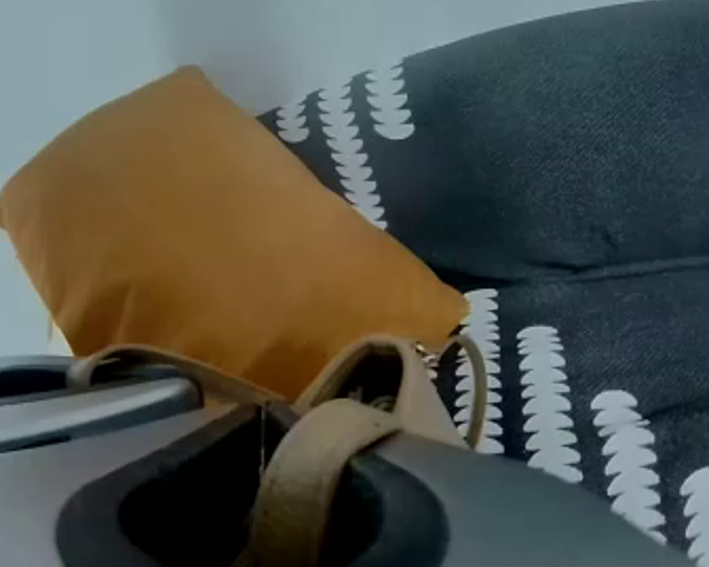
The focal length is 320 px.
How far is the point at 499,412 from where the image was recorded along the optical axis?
12.97 inches

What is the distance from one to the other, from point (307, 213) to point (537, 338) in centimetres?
30.5

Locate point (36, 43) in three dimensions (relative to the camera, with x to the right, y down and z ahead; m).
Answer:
(-0.656, -0.522, 0.343)

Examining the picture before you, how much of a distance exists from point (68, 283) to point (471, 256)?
48.5 cm

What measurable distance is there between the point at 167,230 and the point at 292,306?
0.465ft

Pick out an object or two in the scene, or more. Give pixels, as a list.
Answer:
- tan strap [307, 490]

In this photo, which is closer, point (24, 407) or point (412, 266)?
point (24, 407)

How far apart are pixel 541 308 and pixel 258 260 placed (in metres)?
0.355

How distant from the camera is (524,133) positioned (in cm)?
34.2

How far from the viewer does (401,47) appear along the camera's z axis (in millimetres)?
360

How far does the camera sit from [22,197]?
22.1 cm

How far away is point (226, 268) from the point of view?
0.277m

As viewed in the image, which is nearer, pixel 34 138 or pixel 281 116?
pixel 281 116

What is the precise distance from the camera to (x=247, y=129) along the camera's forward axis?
34.5 cm

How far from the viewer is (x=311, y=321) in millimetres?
307

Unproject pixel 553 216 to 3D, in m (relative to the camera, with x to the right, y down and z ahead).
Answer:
(0.250, -0.076, 0.382)

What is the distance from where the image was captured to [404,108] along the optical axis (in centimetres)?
36.3

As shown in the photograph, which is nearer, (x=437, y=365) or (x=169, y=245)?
(x=169, y=245)
